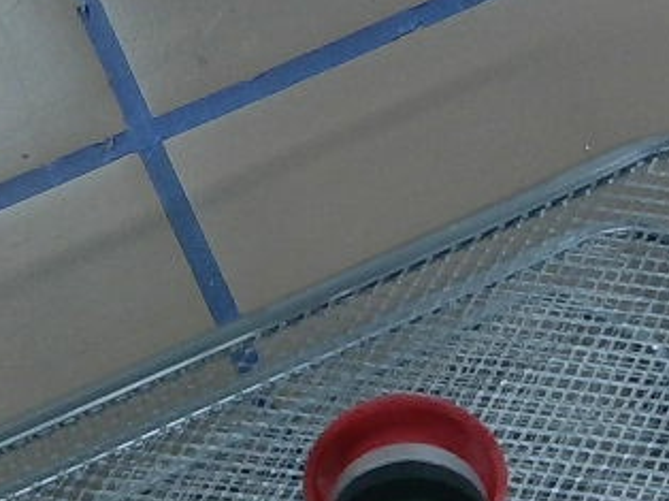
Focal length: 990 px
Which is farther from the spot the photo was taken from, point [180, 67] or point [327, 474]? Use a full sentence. Between point [180, 67] and point [327, 474], the object deeper in the scene is point [180, 67].
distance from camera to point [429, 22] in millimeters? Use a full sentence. In camera coordinates, point [429, 22] has a depth of 406 millimetres.
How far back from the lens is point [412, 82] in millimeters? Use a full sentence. Point [412, 82] is at a depth of 401 millimetres.
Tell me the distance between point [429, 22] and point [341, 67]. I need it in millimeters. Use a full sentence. Point [429, 22] and point [341, 67] sit about 40 millimetres from each other.
